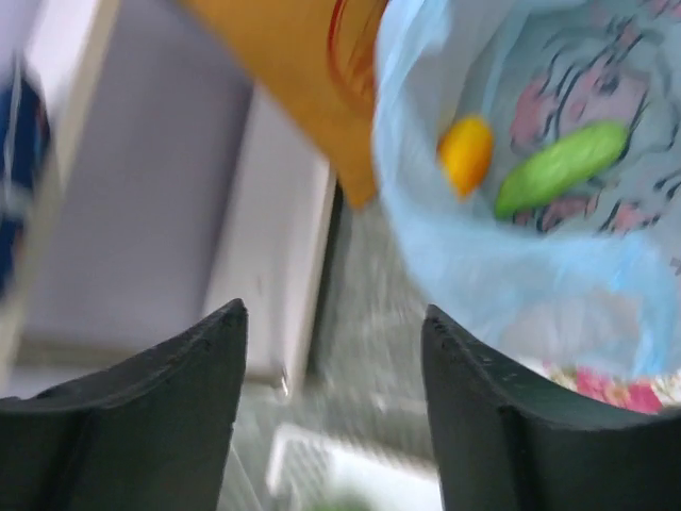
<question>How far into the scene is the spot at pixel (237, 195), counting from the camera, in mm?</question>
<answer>680 mm</answer>
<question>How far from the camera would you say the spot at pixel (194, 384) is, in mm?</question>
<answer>96 mm</answer>
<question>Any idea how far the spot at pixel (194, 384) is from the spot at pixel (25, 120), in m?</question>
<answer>0.311 m</answer>
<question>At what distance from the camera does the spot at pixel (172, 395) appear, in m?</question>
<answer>0.086 m</answer>
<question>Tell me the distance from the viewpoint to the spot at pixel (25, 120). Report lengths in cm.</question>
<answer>31.7 cm</answer>
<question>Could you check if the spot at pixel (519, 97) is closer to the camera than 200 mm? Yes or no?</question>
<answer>no</answer>
